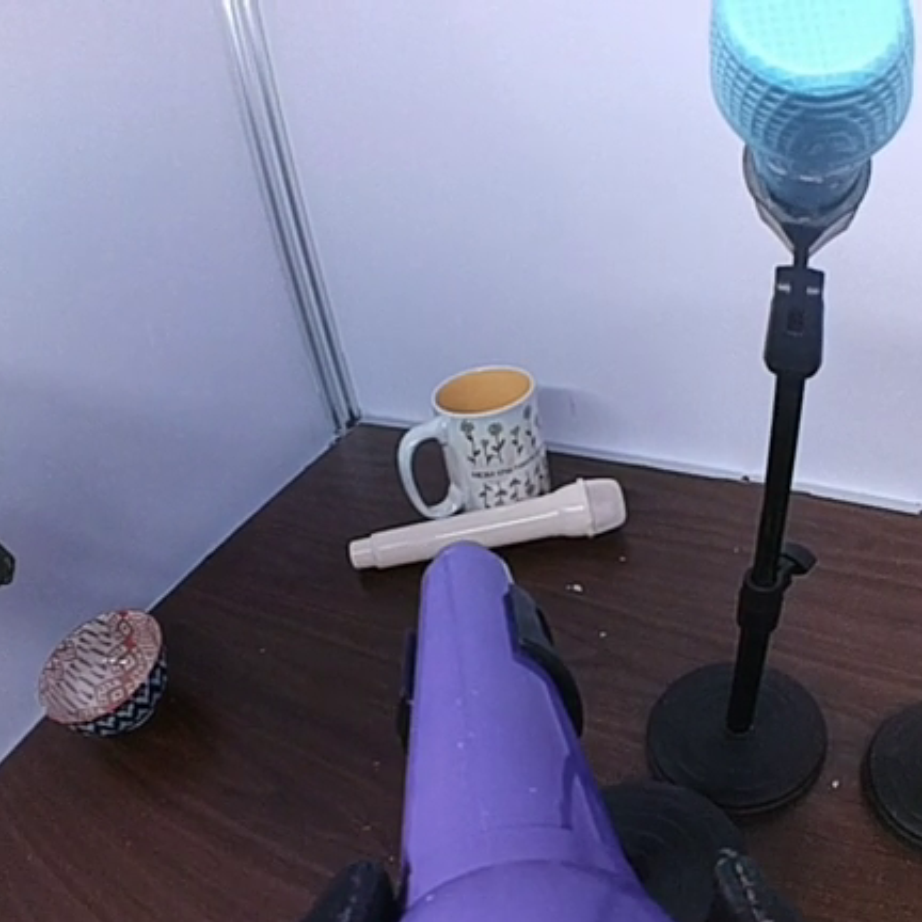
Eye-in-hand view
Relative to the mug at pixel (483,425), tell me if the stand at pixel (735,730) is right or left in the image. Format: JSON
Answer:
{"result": "right"}
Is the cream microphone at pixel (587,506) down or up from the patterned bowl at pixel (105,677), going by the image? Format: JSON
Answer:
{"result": "up"}
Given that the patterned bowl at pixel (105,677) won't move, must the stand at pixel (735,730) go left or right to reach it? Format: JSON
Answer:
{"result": "left"}
